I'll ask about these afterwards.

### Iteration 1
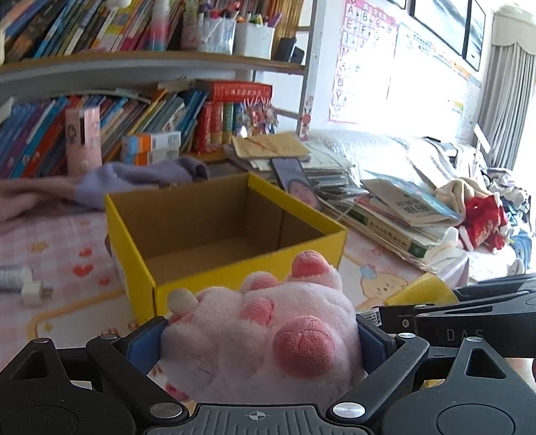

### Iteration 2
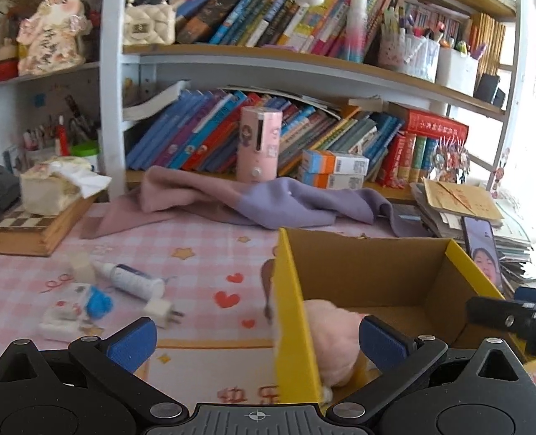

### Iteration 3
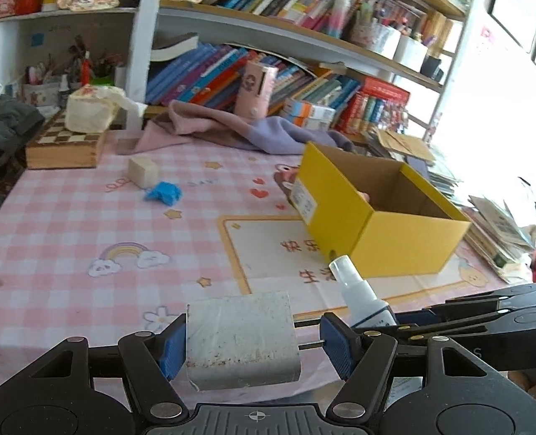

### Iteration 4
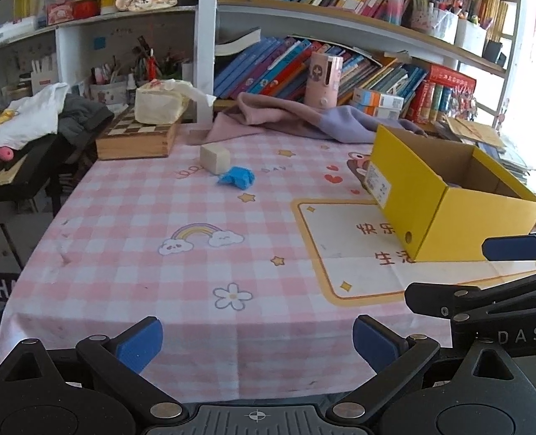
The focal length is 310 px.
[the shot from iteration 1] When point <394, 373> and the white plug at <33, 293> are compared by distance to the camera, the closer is point <394, 373>.
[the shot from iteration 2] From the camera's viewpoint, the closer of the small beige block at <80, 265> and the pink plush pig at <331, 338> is the pink plush pig.
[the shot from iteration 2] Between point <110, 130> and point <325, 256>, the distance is 19.4 inches.
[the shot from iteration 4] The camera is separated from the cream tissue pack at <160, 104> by 22.2 inches.
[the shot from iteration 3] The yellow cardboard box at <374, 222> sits 15.0 inches from the camera.
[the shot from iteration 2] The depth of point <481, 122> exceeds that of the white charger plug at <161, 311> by 19.4 inches.
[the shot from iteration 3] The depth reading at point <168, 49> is 26.1 inches.
